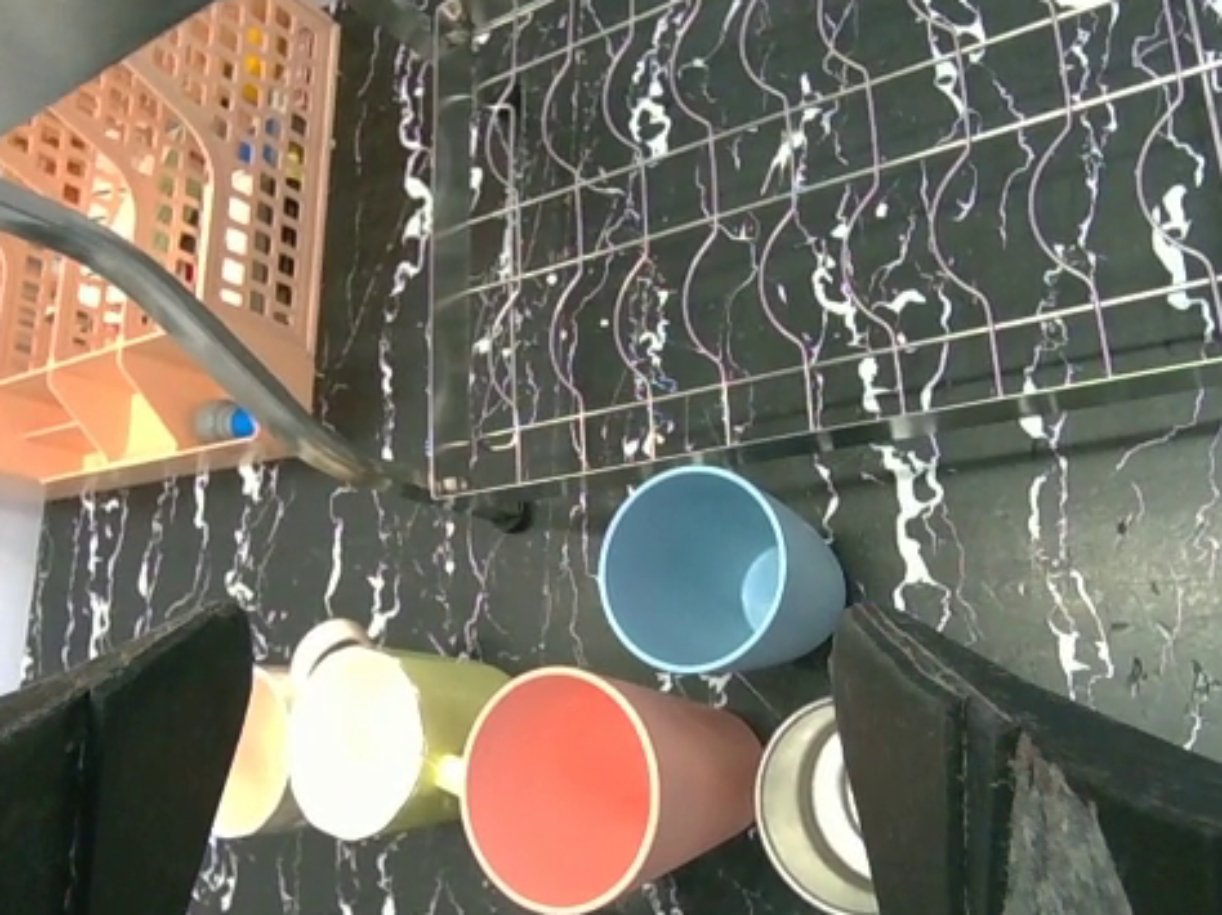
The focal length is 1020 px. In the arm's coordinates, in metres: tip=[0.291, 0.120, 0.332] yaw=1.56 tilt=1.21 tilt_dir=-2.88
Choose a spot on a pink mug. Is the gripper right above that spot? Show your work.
Pink mug: at (604, 782)
Going straight down, the gripper lands at: (1011, 705)
Error right in the picture ≈ -0.158 m
Error up in the picture ≈ -0.030 m
Picture right, in the arm's axes = (cos(yaw), sin(yaw)) = (cos(1.56), sin(1.56)) = (0.011, 1.000)
Picture up, in the arm's axes = (-sin(yaw), cos(yaw)) = (-1.000, 0.011)
Move = error right * picture right + error up * picture up = -0.158 * (0.011, 1.000) + (-0.030) * (-1.000, 0.011) = (0.028, -0.158) m
Goal = tip + move = (0.291, 0.120) + (0.028, -0.158) = (0.319, -0.038) m
Distance to move = sqrt(0.028^2 + (-0.158)^2) = 0.160 m
Lined up (within 0.02 m)? 0.160 >= 0.02, so no
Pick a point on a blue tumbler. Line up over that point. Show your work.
Blue tumbler: at (717, 581)
Going straight down, the gripper lands at: (1011, 705)
Error right in the picture ≈ -0.110 m
Error up in the picture ≈ 0.056 m
Picture right, in the arm's axes = (cos(yaw), sin(yaw)) = (cos(1.56), sin(1.56)) = (0.011, 1.000)
Picture up, in the arm's axes = (-sin(yaw), cos(yaw)) = (-1.000, 0.011)
Move = error right * picture right + error up * picture up = -0.110 * (0.011, 1.000) + 0.056 * (-1.000, 0.011) = (-0.057, -0.109) m
Goal = tip + move = (0.291, 0.120) + (-0.057, -0.109) = (0.234, 0.011) m
Distance to move = sqrt((-0.057)^2 + (-0.109)^2) = 0.123 m
Already lined up (within 0.02 m)? 0.123 >= 0.02, so no
